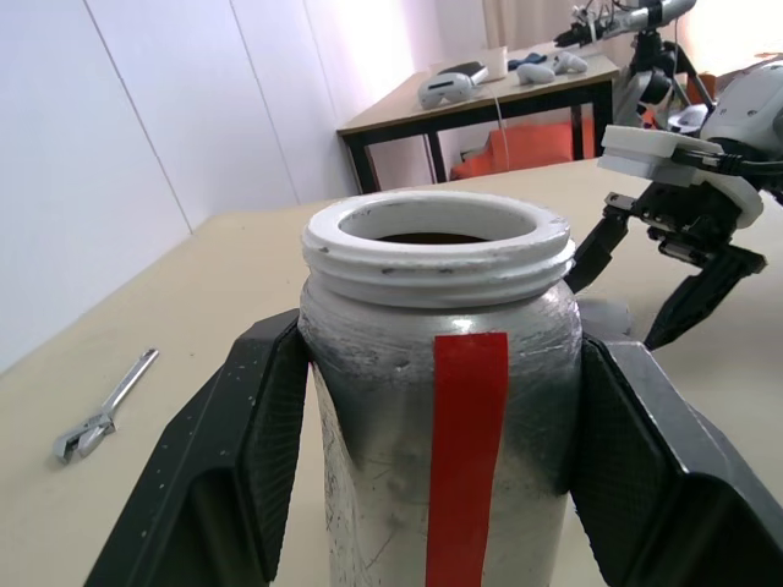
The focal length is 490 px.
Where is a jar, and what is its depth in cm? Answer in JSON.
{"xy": [442, 402], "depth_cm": 6.6}
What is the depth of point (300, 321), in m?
0.084
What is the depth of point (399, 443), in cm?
7.1
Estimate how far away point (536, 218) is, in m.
0.083
